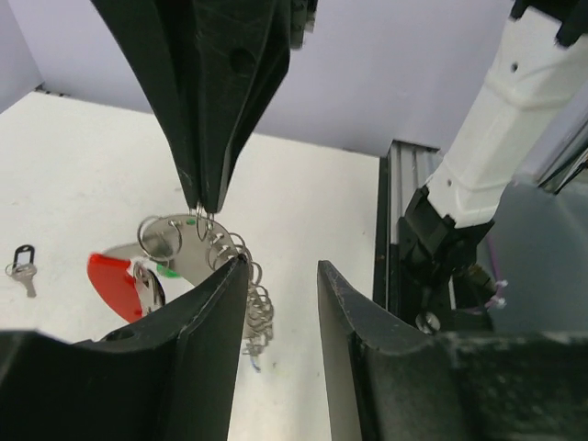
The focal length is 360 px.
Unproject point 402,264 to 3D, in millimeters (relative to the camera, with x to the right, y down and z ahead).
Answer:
(155, 55, 507)

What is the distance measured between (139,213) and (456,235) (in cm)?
43.0

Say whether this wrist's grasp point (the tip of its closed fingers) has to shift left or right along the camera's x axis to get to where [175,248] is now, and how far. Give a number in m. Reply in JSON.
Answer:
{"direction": "left", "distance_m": 0.052}

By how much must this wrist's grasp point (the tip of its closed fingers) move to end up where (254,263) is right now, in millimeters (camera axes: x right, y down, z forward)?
(-46, 35, 344)

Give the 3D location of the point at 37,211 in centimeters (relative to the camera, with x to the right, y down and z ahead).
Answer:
(-37.0, -1.9, 51.8)

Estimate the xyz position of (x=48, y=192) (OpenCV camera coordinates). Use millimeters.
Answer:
(-371, -49, 544)

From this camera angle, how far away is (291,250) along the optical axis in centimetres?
51.7

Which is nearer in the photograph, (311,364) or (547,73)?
(547,73)

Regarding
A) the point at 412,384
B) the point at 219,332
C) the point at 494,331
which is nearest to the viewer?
the point at 412,384

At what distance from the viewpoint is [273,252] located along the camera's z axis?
512mm

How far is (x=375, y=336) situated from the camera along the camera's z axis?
72mm

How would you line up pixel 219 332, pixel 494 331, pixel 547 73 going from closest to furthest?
pixel 219 332
pixel 547 73
pixel 494 331

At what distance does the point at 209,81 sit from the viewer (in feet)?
0.374

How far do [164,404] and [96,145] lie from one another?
669 mm

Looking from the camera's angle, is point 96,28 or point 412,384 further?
point 96,28

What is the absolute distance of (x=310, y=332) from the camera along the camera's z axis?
43.9 centimetres

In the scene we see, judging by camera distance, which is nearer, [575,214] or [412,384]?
[412,384]

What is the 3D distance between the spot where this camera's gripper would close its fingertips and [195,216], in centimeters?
5.1

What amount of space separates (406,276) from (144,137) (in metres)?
0.507

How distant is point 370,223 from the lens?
0.565 meters

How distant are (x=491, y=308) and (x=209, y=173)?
473 mm

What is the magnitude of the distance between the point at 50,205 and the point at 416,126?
62.8 centimetres

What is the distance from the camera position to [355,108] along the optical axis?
671 millimetres

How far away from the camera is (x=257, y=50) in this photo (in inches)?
4.10

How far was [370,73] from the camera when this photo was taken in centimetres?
61.8

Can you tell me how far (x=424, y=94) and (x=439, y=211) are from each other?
1.077 feet

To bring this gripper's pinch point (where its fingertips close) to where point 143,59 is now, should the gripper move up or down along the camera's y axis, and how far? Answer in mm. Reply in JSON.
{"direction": "up", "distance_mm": 68}
